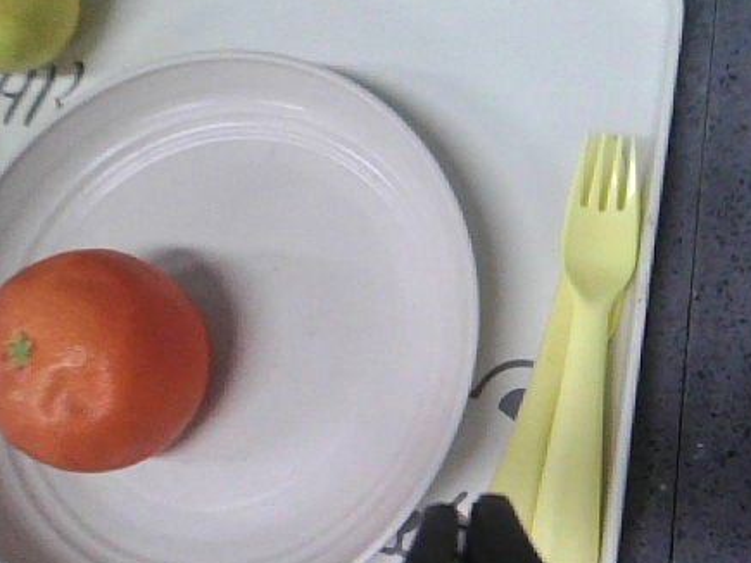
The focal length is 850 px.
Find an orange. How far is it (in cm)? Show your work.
Location: (90, 346)
Opposite edges: (42, 261), (141, 459)
Apparent size = √((141 − 42)² + (459 − 261)²) = 221 px
Actual size ≈ 6.8 cm
Distance = focal length × actual size ÷ apparent size = 850 × 6.8 ÷ 221 = 26.2 cm
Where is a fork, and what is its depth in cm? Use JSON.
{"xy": [599, 240], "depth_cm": 28.0}
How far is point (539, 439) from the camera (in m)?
0.272
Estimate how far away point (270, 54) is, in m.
0.304
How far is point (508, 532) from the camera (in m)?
0.102
